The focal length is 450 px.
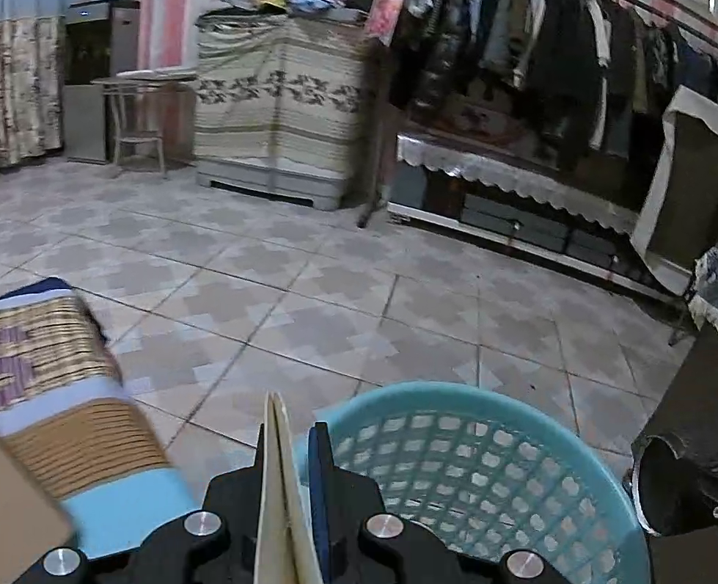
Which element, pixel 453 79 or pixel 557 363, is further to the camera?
pixel 453 79

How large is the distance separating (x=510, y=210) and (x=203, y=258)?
1.31 meters

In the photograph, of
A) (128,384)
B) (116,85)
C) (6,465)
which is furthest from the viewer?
(116,85)

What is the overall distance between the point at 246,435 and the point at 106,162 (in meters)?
2.19

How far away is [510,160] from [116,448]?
201.0 centimetres

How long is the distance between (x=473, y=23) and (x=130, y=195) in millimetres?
1687

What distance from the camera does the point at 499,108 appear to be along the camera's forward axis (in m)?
2.04

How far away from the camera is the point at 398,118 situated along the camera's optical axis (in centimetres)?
203.3

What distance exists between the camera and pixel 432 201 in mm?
2015

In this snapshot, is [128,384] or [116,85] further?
[116,85]

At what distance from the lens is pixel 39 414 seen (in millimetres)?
243

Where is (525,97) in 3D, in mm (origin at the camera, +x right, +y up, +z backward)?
(732, 828, -1728)

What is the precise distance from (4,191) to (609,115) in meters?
2.84

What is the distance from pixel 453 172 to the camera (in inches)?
75.27

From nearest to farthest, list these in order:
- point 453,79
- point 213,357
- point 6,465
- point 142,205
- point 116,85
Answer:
point 6,465
point 213,357
point 453,79
point 142,205
point 116,85

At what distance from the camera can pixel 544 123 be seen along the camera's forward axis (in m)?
1.64

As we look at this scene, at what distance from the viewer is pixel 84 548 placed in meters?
0.18

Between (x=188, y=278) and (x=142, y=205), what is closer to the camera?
(x=188, y=278)

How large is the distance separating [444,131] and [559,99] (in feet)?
2.10

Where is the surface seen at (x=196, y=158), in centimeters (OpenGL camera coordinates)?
(-77.8, 67.1, -206.0)

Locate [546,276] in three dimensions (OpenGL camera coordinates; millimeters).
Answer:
(843, 78, -1909)

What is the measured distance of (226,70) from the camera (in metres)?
1.82

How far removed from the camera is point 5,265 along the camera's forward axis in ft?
4.03
